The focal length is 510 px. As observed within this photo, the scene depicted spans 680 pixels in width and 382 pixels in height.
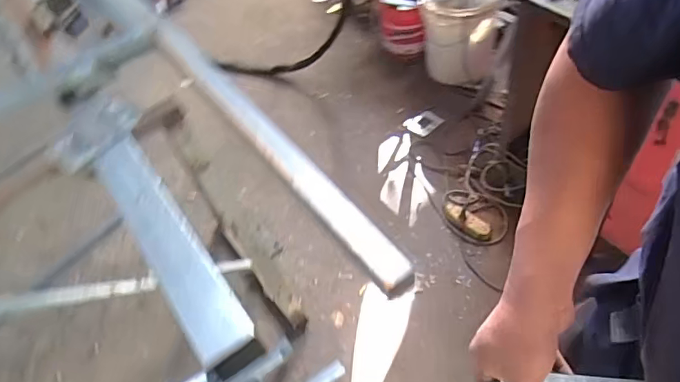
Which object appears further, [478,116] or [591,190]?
[478,116]

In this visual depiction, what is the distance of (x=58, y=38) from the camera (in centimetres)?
126.6

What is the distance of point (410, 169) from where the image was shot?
183.0 cm

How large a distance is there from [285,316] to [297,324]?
1.70 inches

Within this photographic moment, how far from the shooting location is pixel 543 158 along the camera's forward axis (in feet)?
1.373

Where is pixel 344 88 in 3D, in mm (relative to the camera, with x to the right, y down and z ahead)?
(20, -430, 2155)

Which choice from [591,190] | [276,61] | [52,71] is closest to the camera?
[591,190]

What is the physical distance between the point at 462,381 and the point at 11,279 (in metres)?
1.432

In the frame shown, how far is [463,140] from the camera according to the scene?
1897 millimetres

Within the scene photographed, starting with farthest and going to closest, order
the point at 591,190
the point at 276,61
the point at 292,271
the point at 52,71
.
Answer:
1. the point at 276,61
2. the point at 292,271
3. the point at 52,71
4. the point at 591,190

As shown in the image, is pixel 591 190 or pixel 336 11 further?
pixel 336 11

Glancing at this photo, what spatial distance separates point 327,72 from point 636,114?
1901 mm

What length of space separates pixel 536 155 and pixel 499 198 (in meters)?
1.328

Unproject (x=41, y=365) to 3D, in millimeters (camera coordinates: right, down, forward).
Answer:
(-927, 541, 1597)

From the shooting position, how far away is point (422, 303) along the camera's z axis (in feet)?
5.003

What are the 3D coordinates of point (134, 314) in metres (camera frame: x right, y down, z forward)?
(-0.643, 0.386, 1.606)

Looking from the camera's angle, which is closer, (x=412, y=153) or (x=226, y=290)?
(x=226, y=290)

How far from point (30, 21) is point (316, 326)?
1.113 m

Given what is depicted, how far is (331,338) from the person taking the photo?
149.8cm

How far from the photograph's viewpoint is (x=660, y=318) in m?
0.360

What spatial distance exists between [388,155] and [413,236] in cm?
33.9

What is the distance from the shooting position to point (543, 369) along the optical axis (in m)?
0.421

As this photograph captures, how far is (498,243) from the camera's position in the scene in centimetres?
160.0
